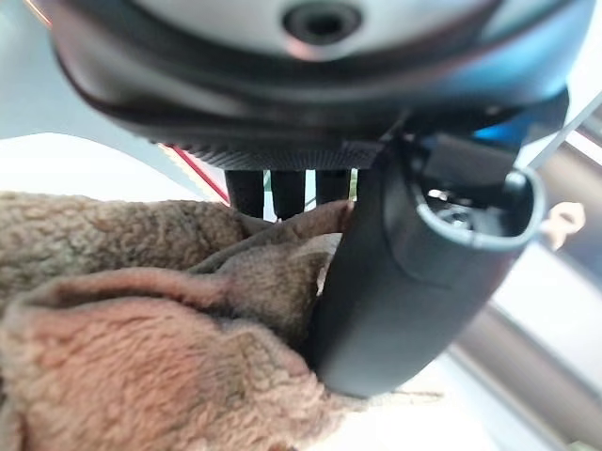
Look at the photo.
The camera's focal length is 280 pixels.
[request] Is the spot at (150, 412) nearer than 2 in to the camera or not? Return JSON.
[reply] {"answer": false}
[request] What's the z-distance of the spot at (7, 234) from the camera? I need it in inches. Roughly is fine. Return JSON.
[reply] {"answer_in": 3}
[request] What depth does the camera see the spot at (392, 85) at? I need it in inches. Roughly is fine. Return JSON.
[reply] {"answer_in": 2}
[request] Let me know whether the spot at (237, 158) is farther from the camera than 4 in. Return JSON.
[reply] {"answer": false}
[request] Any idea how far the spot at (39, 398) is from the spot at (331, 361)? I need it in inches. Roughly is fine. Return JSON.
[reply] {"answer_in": 3}
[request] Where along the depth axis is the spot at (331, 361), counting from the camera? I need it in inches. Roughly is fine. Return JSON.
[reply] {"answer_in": 3}
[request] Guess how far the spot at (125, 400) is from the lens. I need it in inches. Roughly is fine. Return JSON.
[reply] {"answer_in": 3}
